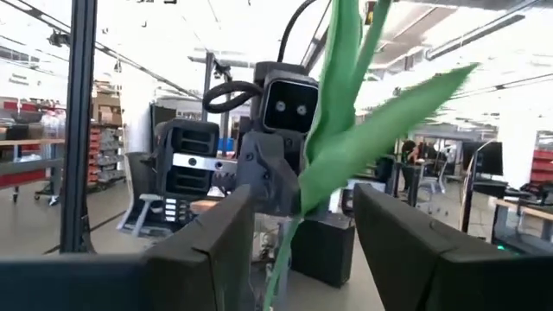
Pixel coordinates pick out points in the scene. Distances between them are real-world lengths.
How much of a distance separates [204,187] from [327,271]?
2783 mm

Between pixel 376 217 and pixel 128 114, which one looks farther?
pixel 128 114

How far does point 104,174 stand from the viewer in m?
5.169

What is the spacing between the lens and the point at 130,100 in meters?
4.968

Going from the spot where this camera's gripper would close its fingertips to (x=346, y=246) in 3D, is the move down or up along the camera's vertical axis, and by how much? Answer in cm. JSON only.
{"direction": "down", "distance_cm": 86.4}

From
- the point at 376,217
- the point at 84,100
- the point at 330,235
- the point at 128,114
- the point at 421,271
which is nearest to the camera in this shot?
the point at 421,271

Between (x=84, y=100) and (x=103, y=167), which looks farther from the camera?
(x=103, y=167)

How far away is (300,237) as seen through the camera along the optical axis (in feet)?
9.482

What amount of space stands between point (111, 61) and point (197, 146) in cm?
556.1

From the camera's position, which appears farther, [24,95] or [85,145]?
[24,95]

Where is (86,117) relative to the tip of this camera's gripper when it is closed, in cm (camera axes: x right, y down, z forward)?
(-40.6, -9.6, 47.5)

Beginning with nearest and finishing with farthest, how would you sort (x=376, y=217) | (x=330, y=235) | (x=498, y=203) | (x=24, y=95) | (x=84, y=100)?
(x=376, y=217), (x=84, y=100), (x=330, y=235), (x=498, y=203), (x=24, y=95)

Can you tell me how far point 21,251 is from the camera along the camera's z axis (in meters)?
2.726

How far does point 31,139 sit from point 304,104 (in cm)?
484.3

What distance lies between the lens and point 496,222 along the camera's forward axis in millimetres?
3359

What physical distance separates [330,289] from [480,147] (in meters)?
2.734

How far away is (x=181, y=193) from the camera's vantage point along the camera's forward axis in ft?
0.672

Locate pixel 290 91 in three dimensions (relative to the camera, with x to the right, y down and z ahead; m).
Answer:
(0.013, -0.050, 0.224)

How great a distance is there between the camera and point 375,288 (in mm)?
2714

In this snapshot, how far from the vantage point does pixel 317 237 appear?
2.783 metres

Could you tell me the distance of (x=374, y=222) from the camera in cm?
8.9

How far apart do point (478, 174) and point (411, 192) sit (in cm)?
148.2

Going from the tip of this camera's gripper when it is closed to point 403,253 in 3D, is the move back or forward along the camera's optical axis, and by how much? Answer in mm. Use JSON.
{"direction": "back", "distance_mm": 35}

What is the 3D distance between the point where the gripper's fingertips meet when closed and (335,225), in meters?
2.765

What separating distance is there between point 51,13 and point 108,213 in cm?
269.8

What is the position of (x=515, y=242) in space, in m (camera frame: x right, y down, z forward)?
(2.515, 0.926, 2.901)

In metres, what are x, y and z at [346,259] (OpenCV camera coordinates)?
(0.694, 1.018, 2.687)
